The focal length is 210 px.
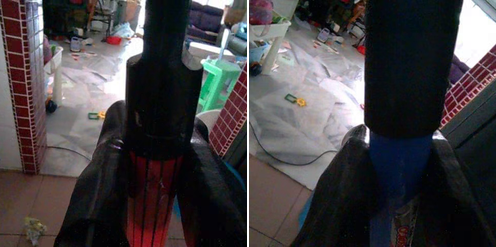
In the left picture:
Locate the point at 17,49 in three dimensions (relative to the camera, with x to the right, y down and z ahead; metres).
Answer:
(-0.331, -0.232, 0.676)

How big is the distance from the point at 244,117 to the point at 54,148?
942mm

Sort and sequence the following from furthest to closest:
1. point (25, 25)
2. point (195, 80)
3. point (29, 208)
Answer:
point (29, 208) → point (25, 25) → point (195, 80)

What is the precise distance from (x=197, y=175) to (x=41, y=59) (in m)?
0.894

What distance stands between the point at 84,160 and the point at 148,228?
1043 millimetres

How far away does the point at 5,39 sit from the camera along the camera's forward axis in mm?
661

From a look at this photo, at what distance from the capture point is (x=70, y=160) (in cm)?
108.2

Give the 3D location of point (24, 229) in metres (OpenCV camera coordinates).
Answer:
(-0.363, 0.389, 0.795)

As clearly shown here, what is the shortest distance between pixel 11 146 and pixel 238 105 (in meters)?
1.017

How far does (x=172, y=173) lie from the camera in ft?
0.234

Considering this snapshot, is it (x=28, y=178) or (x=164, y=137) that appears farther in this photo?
(x=28, y=178)

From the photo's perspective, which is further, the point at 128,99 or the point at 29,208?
the point at 29,208

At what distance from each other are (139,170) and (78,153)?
1098 millimetres

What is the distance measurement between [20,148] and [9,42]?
438 mm

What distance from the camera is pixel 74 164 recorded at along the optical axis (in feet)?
3.503

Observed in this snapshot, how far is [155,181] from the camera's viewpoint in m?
0.072

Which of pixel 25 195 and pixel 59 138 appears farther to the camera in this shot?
pixel 59 138

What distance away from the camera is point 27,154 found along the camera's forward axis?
92.0 centimetres

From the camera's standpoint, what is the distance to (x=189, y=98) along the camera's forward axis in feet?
0.195

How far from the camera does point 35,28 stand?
72.8cm

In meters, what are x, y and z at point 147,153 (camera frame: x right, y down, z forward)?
(0.008, 0.009, 0.067)

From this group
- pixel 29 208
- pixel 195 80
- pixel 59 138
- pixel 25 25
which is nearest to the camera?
pixel 195 80

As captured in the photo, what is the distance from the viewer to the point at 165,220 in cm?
9.0
